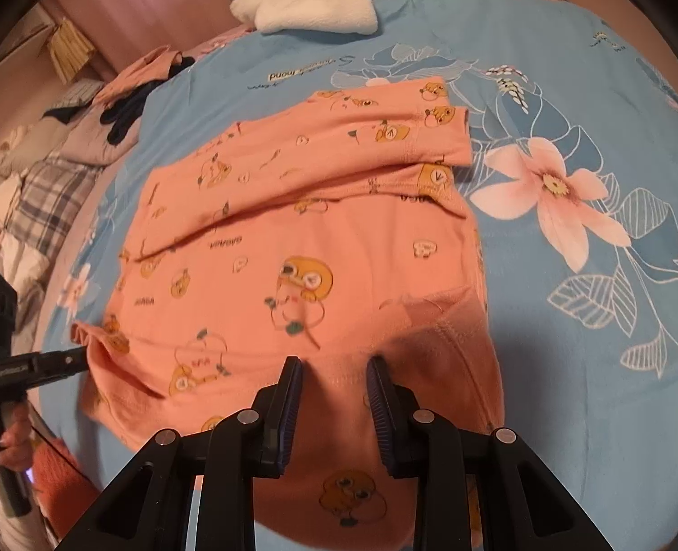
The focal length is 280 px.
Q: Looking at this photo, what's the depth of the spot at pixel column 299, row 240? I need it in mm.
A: Approximately 169mm.
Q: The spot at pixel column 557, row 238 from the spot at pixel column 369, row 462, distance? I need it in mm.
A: Approximately 147mm.
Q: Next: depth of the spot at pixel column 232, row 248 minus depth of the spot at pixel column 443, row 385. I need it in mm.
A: Approximately 85mm.
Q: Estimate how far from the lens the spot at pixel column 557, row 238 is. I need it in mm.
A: Approximately 115mm.
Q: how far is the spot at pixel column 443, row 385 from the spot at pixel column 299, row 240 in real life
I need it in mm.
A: Approximately 115mm.
